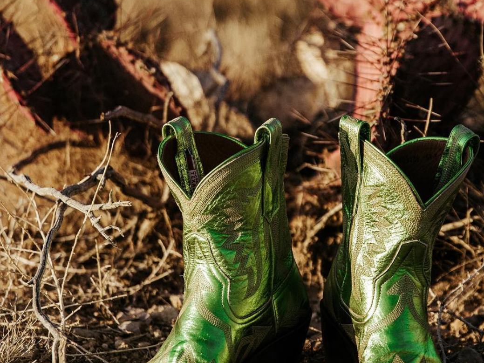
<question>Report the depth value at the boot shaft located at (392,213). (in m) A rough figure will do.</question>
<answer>0.90 m</answer>
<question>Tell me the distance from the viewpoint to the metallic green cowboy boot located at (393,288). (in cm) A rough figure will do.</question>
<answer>91 cm</answer>
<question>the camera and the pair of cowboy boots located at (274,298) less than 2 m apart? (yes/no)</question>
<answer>yes</answer>
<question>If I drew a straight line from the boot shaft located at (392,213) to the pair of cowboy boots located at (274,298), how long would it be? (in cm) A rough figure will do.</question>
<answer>14 cm</answer>
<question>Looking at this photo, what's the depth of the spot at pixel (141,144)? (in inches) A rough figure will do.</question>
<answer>49 in</answer>
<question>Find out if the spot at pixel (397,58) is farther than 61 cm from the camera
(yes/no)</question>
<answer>yes</answer>
